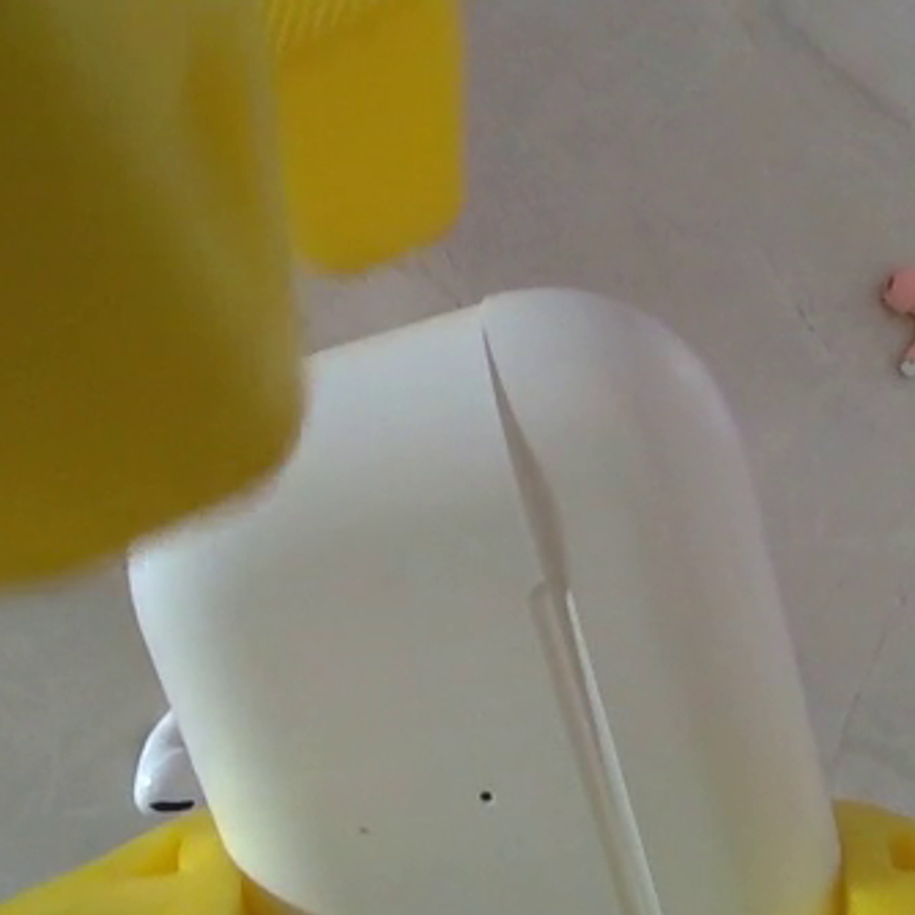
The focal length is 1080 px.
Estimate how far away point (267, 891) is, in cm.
7.4
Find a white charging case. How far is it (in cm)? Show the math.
Pixel: (478, 669)
Edge pixels: (214, 807), (782, 624)
Size in the image = √((782 − 214)² + (807 − 624)²) = 597 px
Real size ≈ 4.0 cm
Depth = focal length × real size / size in the image = 1080 × 4.0 / 597 = 7.2 cm
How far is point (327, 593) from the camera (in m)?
0.07
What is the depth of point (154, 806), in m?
0.22
